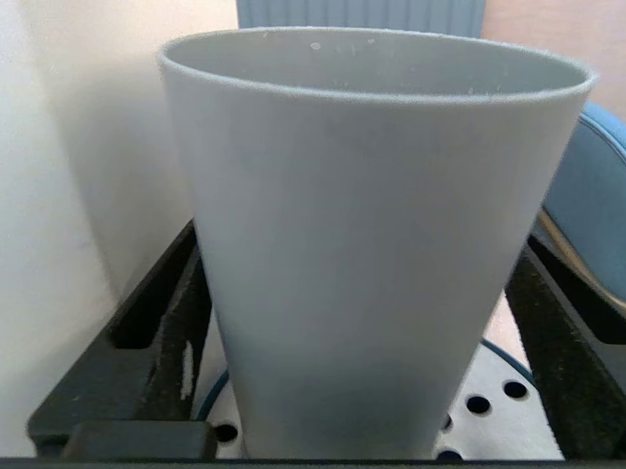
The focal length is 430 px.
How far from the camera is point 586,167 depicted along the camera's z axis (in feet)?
2.028

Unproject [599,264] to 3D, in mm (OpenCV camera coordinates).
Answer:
(423, 45, 619)

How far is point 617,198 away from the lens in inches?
21.97

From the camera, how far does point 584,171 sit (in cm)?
62.8

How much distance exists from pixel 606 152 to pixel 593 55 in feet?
1.729

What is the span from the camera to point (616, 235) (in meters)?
0.571

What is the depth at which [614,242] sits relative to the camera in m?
0.576

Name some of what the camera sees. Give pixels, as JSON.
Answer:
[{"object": "cup", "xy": [358, 228]}]

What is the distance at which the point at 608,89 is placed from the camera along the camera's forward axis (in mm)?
963

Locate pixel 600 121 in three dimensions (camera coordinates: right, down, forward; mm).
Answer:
(384, -151, 562)

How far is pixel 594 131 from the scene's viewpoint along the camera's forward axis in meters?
0.578

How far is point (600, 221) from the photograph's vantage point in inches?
23.89
